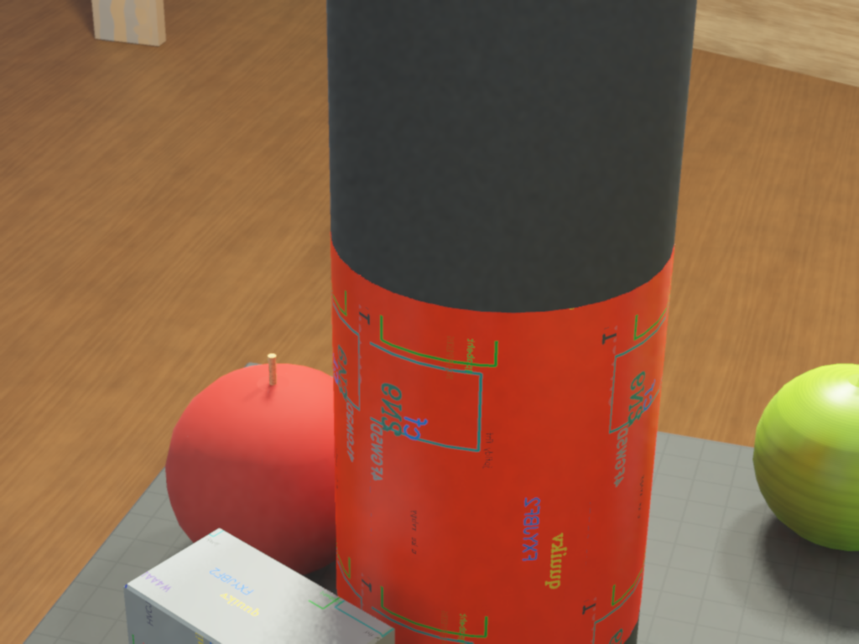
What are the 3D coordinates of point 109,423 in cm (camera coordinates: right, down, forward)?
(-39.4, 12.5, 202.0)

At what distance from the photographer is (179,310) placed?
7.471 ft

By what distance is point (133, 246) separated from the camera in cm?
245.0

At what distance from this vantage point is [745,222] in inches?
100.40

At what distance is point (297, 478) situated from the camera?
50.7 cm

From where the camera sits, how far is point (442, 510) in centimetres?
41.3

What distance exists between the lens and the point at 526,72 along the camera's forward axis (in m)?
0.35

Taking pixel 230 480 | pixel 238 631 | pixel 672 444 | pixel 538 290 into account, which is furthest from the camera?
pixel 672 444

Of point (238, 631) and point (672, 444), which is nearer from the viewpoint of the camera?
point (238, 631)

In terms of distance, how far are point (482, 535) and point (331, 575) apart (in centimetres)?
14.3

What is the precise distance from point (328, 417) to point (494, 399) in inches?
5.22

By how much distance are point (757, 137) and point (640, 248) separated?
253.5 centimetres

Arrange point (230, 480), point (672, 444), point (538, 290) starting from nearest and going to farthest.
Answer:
point (538, 290) → point (230, 480) → point (672, 444)

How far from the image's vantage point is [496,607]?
0.42 metres

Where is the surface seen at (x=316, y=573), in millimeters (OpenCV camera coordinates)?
(-38, 84, 547)

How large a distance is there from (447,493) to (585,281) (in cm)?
6.7

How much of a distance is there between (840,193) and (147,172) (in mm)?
1130

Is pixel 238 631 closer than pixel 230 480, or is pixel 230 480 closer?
pixel 238 631

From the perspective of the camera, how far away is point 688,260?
2.43 metres

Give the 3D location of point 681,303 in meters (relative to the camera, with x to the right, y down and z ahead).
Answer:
(0.356, -0.027, 2.315)

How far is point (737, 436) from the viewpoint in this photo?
2.01 metres

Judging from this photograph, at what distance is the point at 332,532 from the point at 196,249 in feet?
6.43
